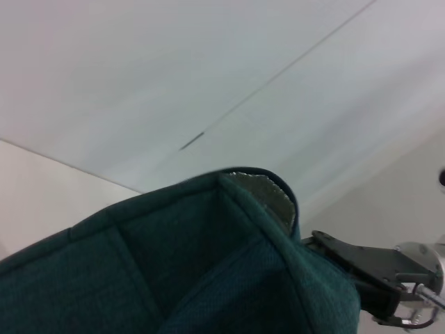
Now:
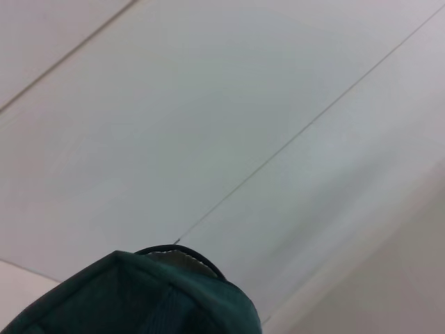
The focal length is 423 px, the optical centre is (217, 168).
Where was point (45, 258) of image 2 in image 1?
[56, 142]
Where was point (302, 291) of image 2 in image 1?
[323, 190]
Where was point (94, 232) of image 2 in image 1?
[110, 118]
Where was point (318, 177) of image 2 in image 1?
[365, 73]
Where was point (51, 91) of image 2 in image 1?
out of view
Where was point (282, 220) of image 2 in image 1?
[317, 119]
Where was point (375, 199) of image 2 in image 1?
[420, 102]
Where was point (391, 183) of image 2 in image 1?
[442, 85]
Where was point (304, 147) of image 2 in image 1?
[358, 35]
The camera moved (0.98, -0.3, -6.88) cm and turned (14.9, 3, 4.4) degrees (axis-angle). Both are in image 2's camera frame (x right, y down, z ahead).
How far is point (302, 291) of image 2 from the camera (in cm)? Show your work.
Match in image 1: (323, 190)
Lens distortion: small
With the camera's turn undone = (323, 190) rotated by (-14.9, -3, -4.4) degrees = (310, 296)
Disparity in x = 310 - 302 = 8 px, too small to triangulate
Estimated depth ~ 128.6 cm
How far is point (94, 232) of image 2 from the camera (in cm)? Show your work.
Match in image 1: (110, 118)
Lens distortion: small
With the camera's turn undone = (110, 118) rotated by (-14.9, -3, -4.4) degrees = (86, 238)
Disparity in x = 86 - 94 = -8 px, too small to triangulate
Estimated depth ~ 53.2 cm
